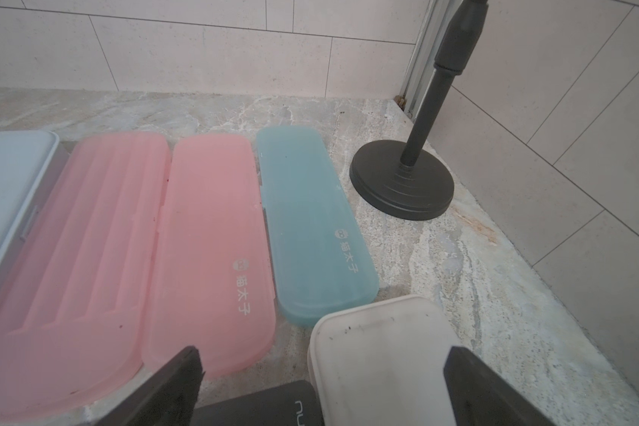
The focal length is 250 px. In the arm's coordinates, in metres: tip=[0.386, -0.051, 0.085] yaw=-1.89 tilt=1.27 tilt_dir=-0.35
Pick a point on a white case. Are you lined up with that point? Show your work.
White case: pixel (378, 357)
Spot straight below the gripper: (312, 395)
Error right in the image ~ 0.039 m
Error up in the image ~ 0.021 m
Image right, in the arm's axes = (cos(yaw), sin(yaw)) = (cos(-1.89), sin(-1.89)) = (-0.314, -0.949)
Image up, in the arm's axes = (-sin(yaw), cos(yaw)) = (0.949, -0.314)
Move = error right * image right + error up * image up = 0.039 * (-0.314, -0.949) + 0.021 * (0.949, -0.314) = (0.008, -0.044) m
Target = tip + move = (0.386, -0.051) + (0.008, -0.044) = (0.394, -0.095) m
Distance to move = sqrt(0.008**2 + (-0.044)**2) = 0.045 m
Lined up (within 0.02 m)? 0.045 >= 0.02, so no
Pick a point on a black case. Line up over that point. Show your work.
Black case: pixel (261, 404)
Spot straight below the gripper: (312, 395)
Error right in the image ~ -0.026 m
Error up in the image ~ -0.004 m
Image right, in the arm's axes = (cos(yaw), sin(yaw)) = (cos(-1.89), sin(-1.89)) = (-0.314, -0.949)
Image up, in the arm's axes = (-sin(yaw), cos(yaw)) = (0.949, -0.314)
Move = error right * image right + error up * image up = -0.026 * (-0.314, -0.949) + (-0.004) * (0.949, -0.314) = (0.004, 0.026) m
Target = tip + move = (0.386, -0.051) + (0.004, 0.026) = (0.390, -0.025) m
Distance to move = sqrt(0.004**2 + 0.026**2) = 0.026 m
Lined up already (within 0.02 m)? 0.026 >= 0.02, so no
